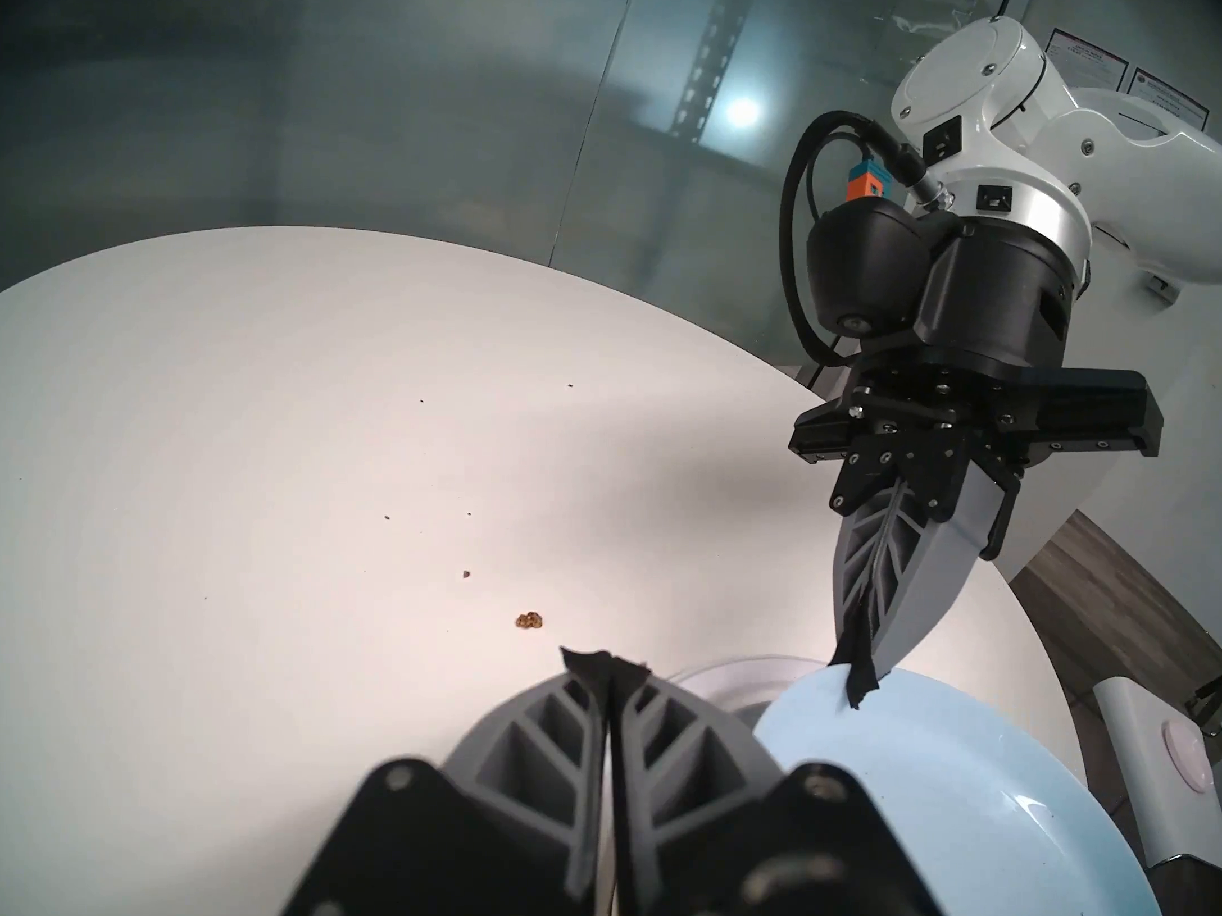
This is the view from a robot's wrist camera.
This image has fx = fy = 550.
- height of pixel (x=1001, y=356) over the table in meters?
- 0.186 metres
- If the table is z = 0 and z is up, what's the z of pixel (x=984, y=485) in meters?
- 0.149 metres
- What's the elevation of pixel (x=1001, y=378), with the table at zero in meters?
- 0.181 metres
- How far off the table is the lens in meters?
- 0.202 metres
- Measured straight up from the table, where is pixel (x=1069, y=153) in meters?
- 0.270 metres
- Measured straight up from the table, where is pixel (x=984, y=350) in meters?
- 0.185 metres
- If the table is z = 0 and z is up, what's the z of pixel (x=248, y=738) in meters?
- 0.000 metres
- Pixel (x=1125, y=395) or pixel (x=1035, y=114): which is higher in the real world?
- Pixel (x=1035, y=114)
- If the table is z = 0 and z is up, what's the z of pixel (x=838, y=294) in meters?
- 0.180 metres
